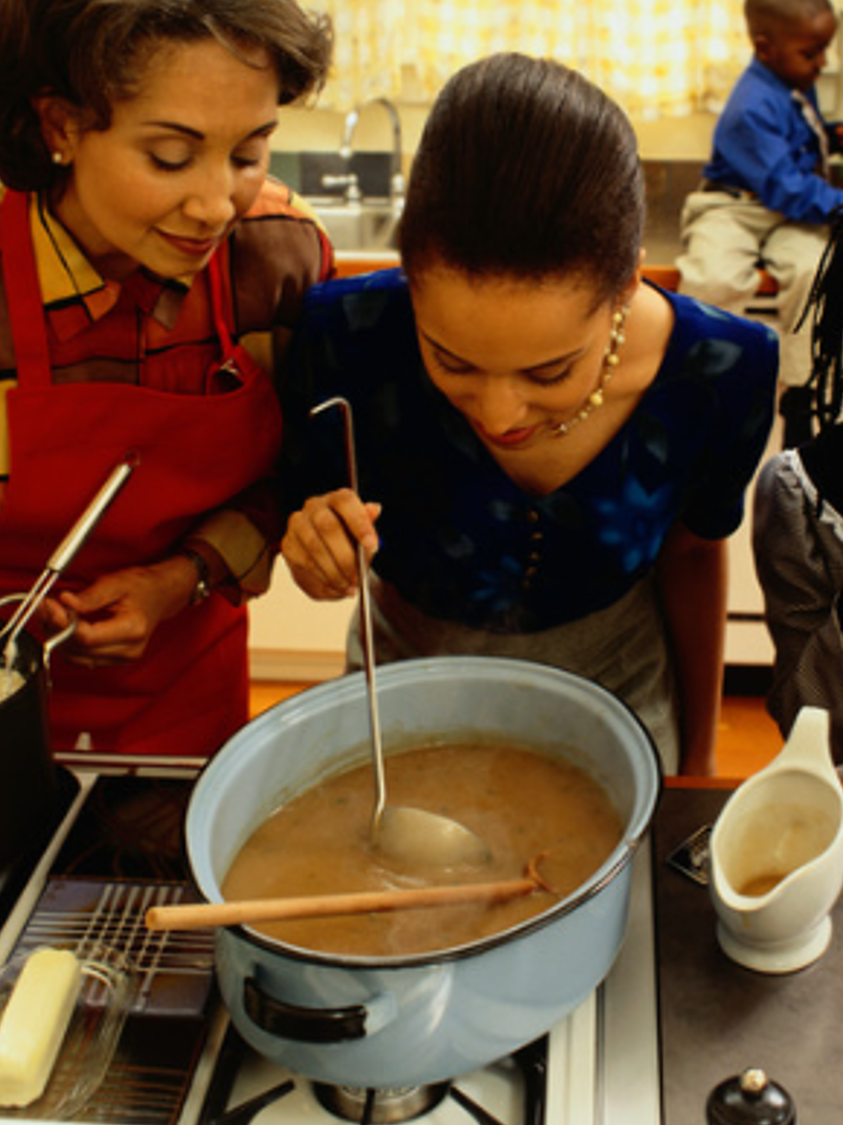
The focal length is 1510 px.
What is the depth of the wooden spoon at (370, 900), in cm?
87.3
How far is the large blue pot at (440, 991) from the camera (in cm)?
82.4
